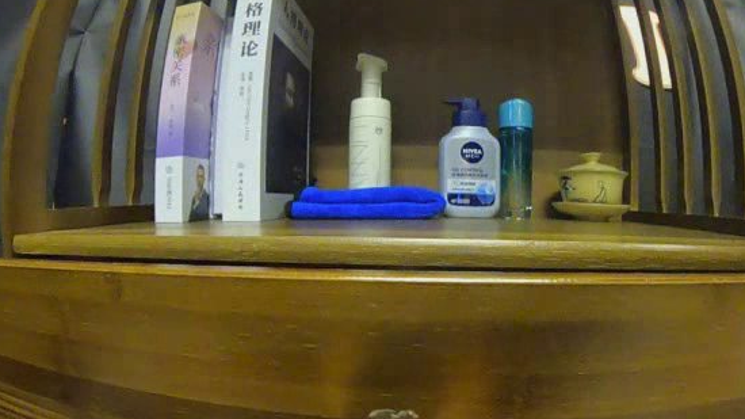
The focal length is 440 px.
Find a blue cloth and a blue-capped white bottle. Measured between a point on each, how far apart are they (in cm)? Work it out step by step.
Blue cloth: at (398, 200), depth ≈ 38.9 cm
Blue-capped white bottle: at (470, 145), depth ≈ 42.3 cm
Gap across the image ≈ 10.2 cm
Depth gap = 42.3 − 38.9 = 3.4 cm
Distance = √(gap across the image² + depth gap²) = √(10.2² + 3.4²) = 10.8 cm
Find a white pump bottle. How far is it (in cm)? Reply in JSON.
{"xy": [367, 118], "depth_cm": 42.8}
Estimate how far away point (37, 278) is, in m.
0.164
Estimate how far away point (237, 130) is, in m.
0.338
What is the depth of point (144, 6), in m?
0.314
